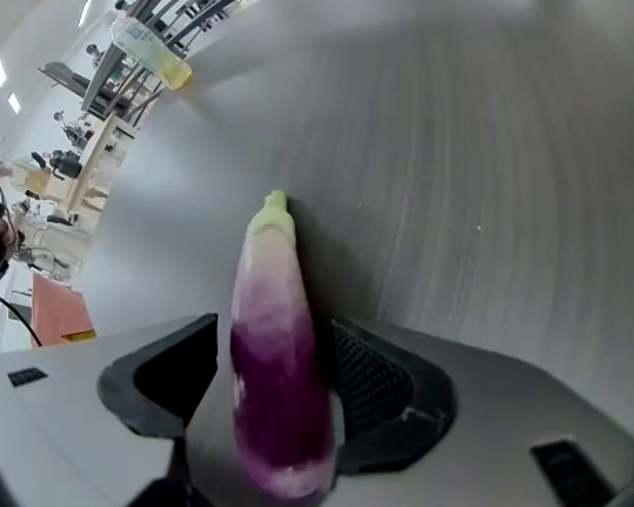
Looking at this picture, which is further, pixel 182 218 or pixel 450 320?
pixel 182 218

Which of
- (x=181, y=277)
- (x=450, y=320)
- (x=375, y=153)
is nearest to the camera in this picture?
(x=450, y=320)

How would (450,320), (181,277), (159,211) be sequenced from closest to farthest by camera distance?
1. (450,320)
2. (181,277)
3. (159,211)

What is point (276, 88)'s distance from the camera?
0.565 ft

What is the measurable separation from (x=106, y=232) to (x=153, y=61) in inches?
13.86

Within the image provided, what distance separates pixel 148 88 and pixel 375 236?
3.127 m

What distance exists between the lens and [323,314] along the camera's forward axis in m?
0.118

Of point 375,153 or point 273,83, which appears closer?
point 375,153

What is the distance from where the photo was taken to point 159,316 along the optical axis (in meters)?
0.166

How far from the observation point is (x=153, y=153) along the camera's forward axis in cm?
25.1

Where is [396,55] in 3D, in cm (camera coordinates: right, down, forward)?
(7.8, -16.2, 13.0)

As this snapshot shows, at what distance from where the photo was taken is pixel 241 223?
151 millimetres

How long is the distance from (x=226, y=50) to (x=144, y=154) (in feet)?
0.848

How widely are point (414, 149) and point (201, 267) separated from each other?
17.9cm

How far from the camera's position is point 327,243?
125 mm

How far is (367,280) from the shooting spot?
114 mm

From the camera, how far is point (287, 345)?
0.088 meters

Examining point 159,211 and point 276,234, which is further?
point 159,211

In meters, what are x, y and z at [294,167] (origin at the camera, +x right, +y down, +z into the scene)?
(-0.015, -0.063, 0.144)

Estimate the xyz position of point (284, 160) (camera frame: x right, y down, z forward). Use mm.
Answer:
(-23, -72, 149)

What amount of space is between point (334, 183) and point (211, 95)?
25.8 cm

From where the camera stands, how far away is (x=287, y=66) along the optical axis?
174mm

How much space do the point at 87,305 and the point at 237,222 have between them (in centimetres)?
38.9
